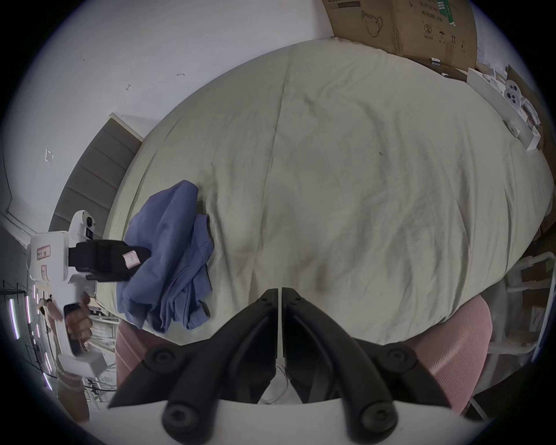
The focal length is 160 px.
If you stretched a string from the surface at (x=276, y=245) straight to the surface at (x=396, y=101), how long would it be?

About 29.2 centimetres

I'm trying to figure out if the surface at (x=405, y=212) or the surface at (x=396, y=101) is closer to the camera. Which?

The surface at (x=405, y=212)

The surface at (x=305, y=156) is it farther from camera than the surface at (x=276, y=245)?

Yes

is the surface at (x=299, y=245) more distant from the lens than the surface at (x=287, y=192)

No

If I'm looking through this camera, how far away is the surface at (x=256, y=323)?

About 6.7 centimetres

